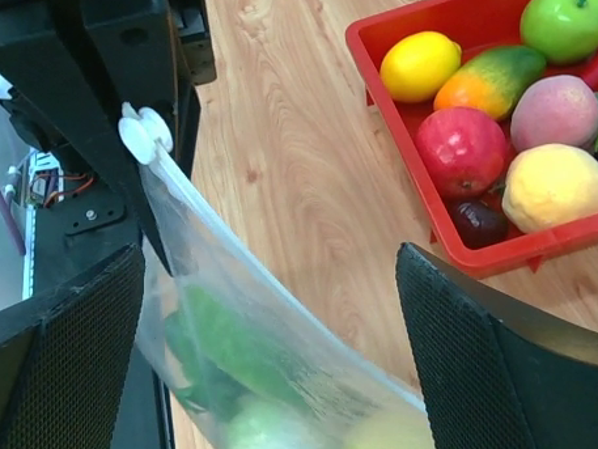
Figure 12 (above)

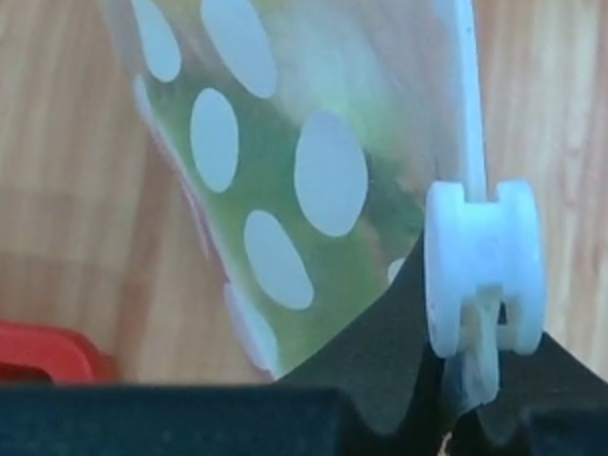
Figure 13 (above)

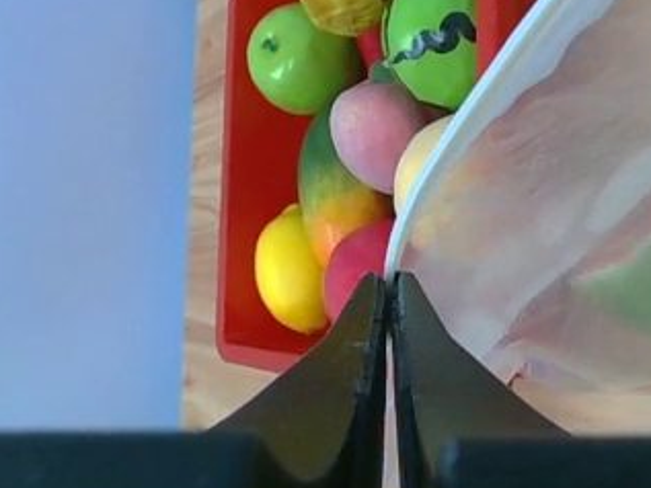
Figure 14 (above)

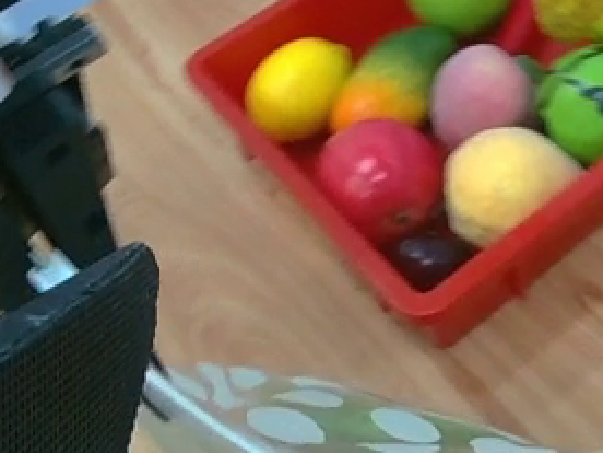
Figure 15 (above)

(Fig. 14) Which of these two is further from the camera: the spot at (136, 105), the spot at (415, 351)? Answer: the spot at (136, 105)
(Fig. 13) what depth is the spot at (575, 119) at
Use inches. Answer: 13.9 inches from the camera.
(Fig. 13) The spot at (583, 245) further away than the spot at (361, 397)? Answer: Yes
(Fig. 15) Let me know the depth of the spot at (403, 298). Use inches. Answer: 18.0 inches from the camera.
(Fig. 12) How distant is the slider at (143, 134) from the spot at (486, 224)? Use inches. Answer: Looks like 12.9 inches.
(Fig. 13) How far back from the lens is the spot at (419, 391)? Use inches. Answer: The depth is 3.2 inches.
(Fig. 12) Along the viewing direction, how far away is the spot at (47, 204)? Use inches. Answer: The spot at (47, 204) sits about 22.1 inches away.
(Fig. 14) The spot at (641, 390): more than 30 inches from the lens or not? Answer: No
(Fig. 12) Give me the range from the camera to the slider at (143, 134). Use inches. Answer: 6.2 inches from the camera.
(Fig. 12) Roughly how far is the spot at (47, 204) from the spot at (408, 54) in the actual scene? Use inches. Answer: Approximately 16.8 inches.
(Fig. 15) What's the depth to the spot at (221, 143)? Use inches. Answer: About 26.6 inches from the camera.
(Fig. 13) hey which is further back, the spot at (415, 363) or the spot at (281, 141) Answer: The spot at (281, 141) is deeper.
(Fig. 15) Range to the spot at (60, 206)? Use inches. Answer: The spot at (60, 206) sits about 9.4 inches away.
